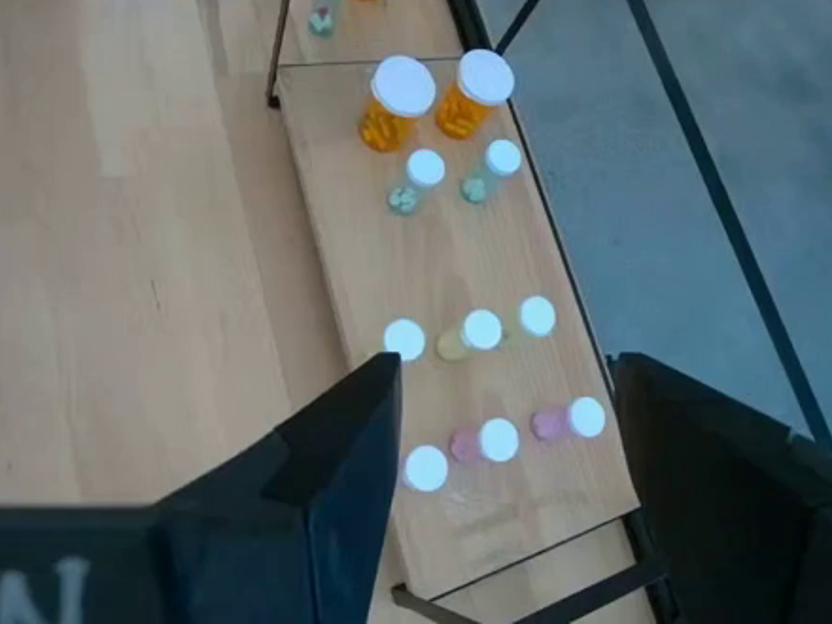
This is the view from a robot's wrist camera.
i wonder if the white cap located at 403,86 is wider than 7 centimeters Nope
Give me the range from the camera to the pink bottle located at 577,418. 40.4 centimeters
Camera distance of the white cap located at 403,86? 43.1 centimeters
